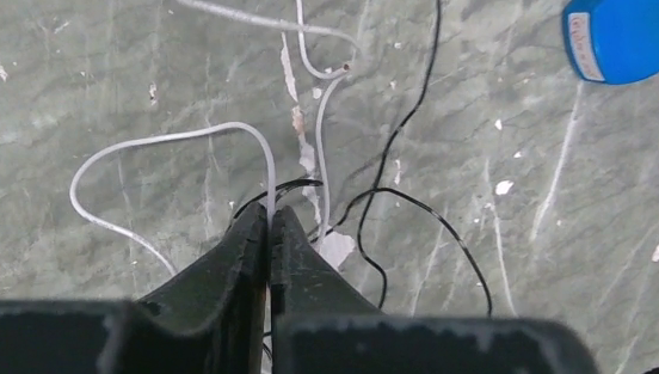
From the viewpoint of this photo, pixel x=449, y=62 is 204mm away.
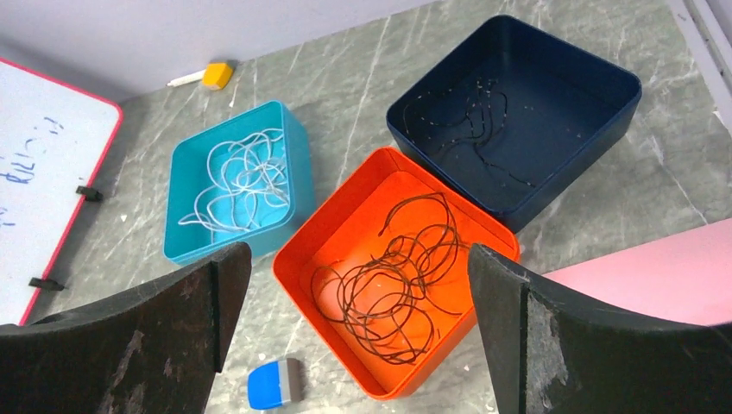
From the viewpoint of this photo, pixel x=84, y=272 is 579mm away.
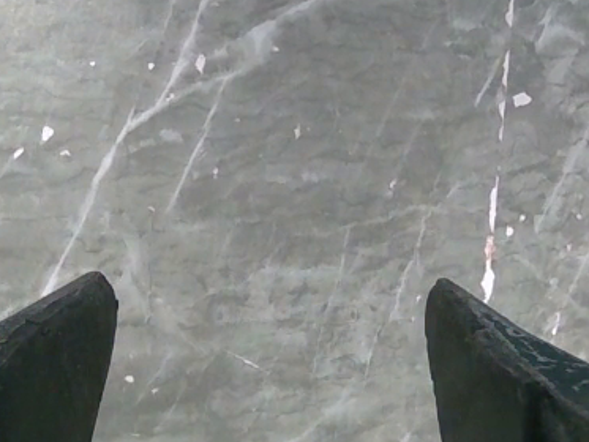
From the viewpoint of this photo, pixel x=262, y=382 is 283mm away.
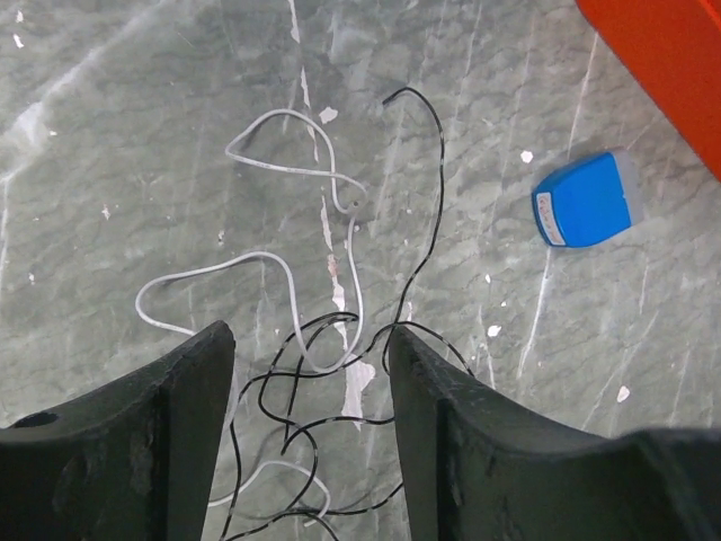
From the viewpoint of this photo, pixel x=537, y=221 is 269mm away.
